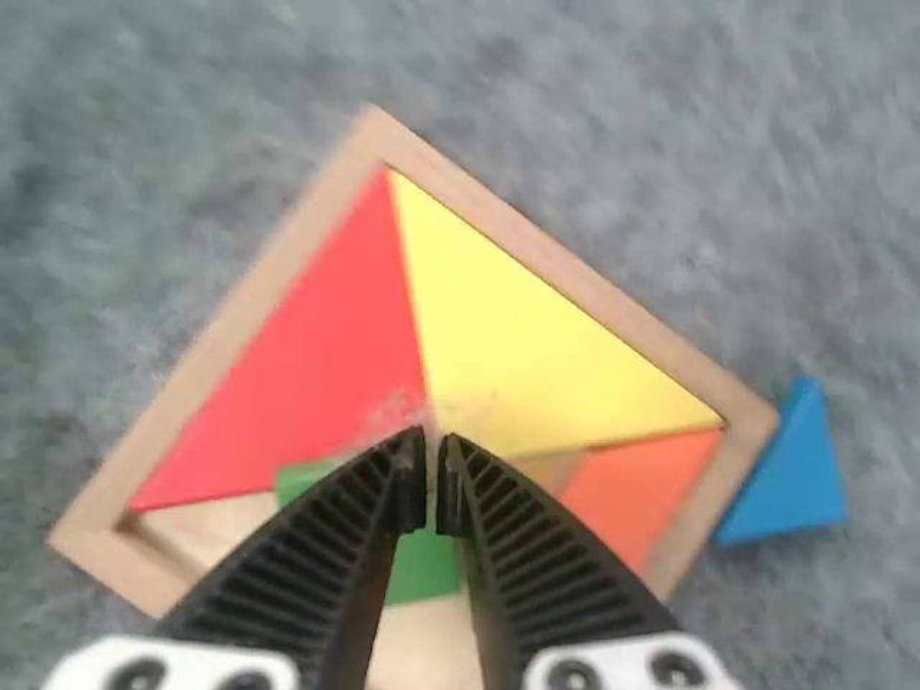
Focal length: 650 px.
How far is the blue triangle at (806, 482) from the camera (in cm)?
17.1
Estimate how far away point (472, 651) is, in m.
0.158
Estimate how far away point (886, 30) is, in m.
0.186
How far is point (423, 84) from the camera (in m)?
0.169
